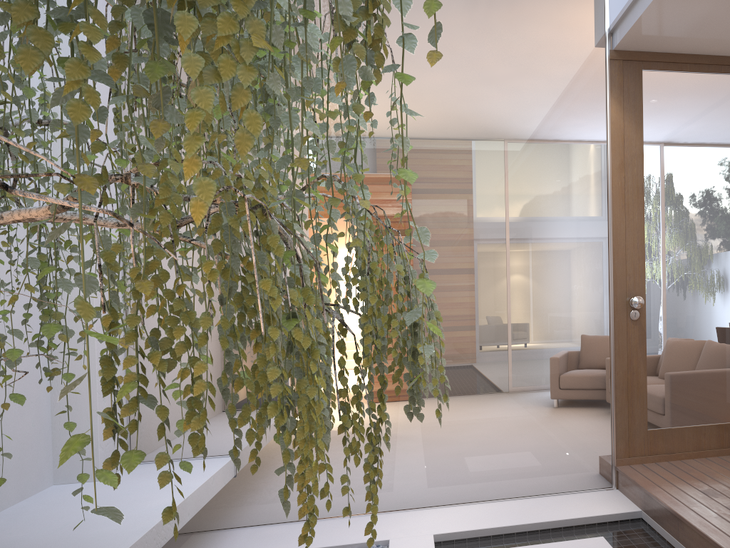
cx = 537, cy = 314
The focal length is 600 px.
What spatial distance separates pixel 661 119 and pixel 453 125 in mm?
1250

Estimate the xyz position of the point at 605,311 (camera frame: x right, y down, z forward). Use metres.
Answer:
(0.43, -0.02, 3.55)

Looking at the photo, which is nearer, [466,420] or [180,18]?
[180,18]

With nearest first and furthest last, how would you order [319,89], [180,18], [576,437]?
[180,18] → [319,89] → [576,437]

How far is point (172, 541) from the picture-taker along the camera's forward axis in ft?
9.86

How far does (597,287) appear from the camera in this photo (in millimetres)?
3543

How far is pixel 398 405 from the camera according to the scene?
3.31 m

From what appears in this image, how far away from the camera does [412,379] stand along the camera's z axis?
1327 millimetres

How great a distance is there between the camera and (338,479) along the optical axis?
3254 mm

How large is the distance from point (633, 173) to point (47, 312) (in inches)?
112

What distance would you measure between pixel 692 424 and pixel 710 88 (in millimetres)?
2057

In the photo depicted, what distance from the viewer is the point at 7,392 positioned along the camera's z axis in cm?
242

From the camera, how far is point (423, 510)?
3330mm

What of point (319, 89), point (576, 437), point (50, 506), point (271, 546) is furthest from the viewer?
point (576, 437)

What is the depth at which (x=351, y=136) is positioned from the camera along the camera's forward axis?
1089mm

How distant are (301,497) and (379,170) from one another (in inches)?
94.7

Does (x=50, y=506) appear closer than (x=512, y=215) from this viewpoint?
Yes

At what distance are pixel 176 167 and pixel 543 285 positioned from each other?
2.70 m

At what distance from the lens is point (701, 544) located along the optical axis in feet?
8.37

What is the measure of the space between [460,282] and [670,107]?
64.6 inches

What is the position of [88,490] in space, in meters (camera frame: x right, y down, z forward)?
(-1.92, 0.77, 2.61)

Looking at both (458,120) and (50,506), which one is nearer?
(50,506)

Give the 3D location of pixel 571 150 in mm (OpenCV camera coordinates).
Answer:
(201, -958, 3497)
